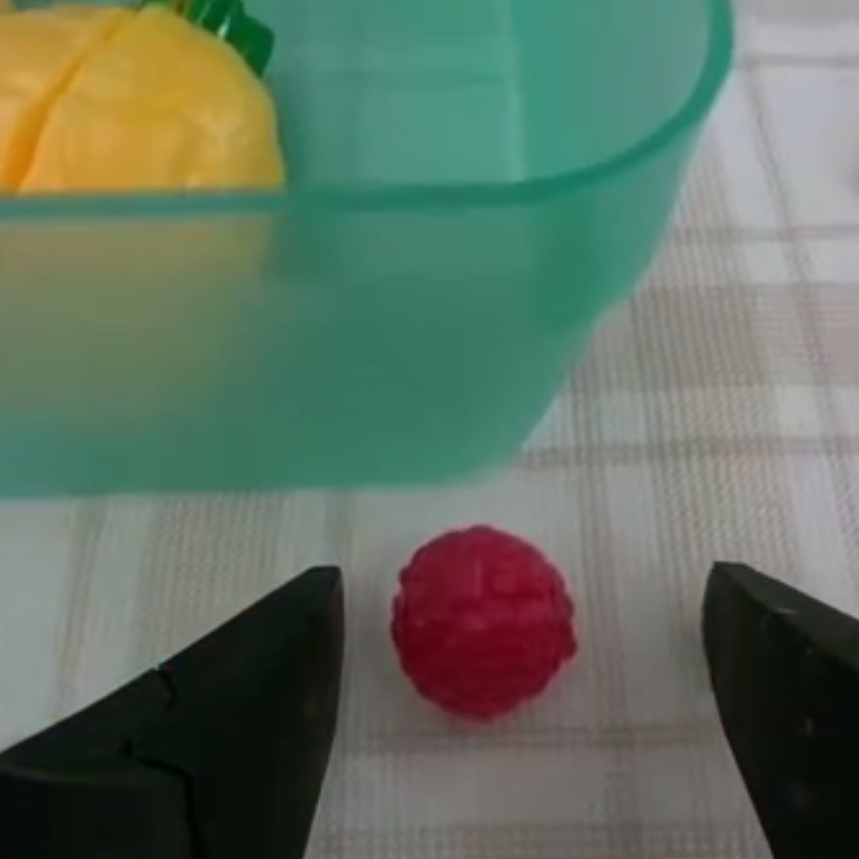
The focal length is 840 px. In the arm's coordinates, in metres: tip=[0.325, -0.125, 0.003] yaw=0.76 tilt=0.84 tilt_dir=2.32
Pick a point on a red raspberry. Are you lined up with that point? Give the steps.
Red raspberry: pixel (482, 622)
Where the gripper would land, going straight down: (509, 613)
Error right in the picture ≈ -0.003 m
Error up in the picture ≈ -0.005 m
Picture right, in the arm's axes = (cos(yaw), sin(yaw)) = (cos(0.76), sin(0.76)) = (0.725, 0.689)
Picture up, in the arm's axes = (-sin(yaw), cos(yaw)) = (-0.689, 0.725)
Move = error right × picture right + error up × picture up = -0.003 × (0.725, 0.689) + (-0.005) × (-0.689, 0.725) = (0.001, -0.006) m
Goal = tip + move = (0.325, -0.125) + (0.001, -0.006) = (0.326, -0.131) m
Distance to move = √(0.001² + (-0.006)²) = 0.006 m
Lined up (within 0.02 m)? 0.006 < 0.02, so yes
